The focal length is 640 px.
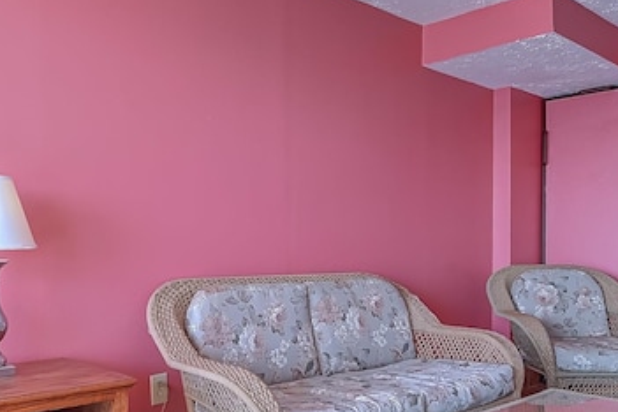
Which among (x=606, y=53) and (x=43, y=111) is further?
(x=606, y=53)

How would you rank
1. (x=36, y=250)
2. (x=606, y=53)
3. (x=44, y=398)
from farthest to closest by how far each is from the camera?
(x=606, y=53) → (x=36, y=250) → (x=44, y=398)

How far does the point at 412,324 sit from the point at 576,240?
6.34 feet

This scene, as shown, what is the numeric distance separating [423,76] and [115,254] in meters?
2.22

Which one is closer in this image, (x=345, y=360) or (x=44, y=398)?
(x=44, y=398)

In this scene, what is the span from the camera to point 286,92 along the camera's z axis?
295 centimetres

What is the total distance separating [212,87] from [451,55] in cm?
157

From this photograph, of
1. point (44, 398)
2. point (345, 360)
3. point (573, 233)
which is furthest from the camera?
point (573, 233)

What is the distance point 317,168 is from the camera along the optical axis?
3105 millimetres

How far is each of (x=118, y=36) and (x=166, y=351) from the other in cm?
116

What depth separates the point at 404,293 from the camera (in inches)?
123

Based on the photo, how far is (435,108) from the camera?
12.7ft

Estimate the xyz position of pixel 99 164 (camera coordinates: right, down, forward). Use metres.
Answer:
(-0.75, -0.15, 2.25)

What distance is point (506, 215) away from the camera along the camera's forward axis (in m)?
4.23

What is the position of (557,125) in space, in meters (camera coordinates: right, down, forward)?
(1.65, -0.52, 4.56)

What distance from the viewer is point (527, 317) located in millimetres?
3362

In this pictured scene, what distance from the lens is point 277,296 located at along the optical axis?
255 centimetres

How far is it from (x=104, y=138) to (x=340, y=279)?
49.4 inches

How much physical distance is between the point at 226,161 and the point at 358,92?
3.16 ft

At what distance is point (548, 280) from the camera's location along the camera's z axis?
3.92 meters

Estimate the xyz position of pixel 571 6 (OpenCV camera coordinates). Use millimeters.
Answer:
(1285, -976, 3430)

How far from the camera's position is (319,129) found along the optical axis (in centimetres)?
312

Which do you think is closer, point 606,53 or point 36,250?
point 36,250
